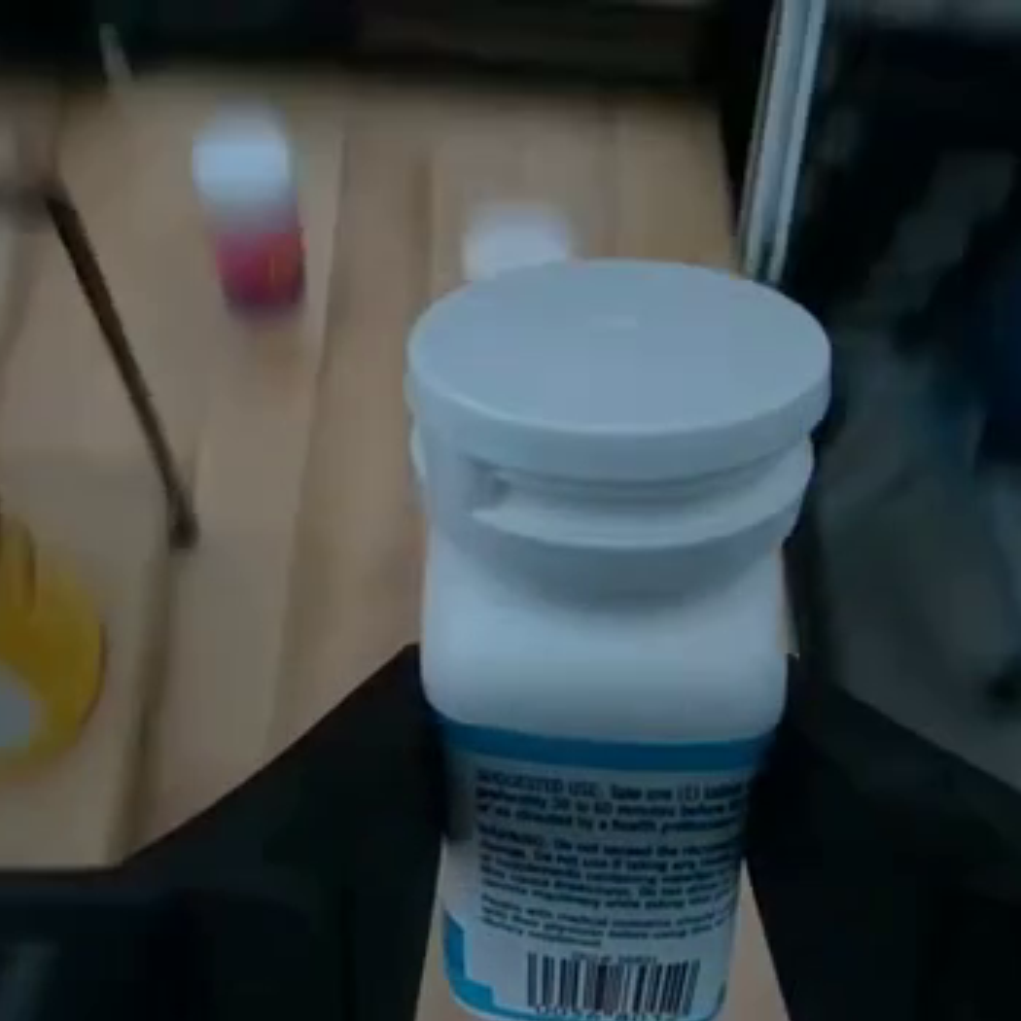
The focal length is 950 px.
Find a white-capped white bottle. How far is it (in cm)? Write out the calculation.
Location: (616, 584)
Endpoints: (420, 641), (785, 652)
Size in the image = √((785 − 420)² + (652 − 641)²) = 365 px
True size ≈ 3.4 cm
Distance = focal length × true size / size in the image = 950 × 3.4 / 365 = 8.8 cm
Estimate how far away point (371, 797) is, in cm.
7.0
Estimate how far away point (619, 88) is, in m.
0.505
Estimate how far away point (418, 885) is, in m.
0.086
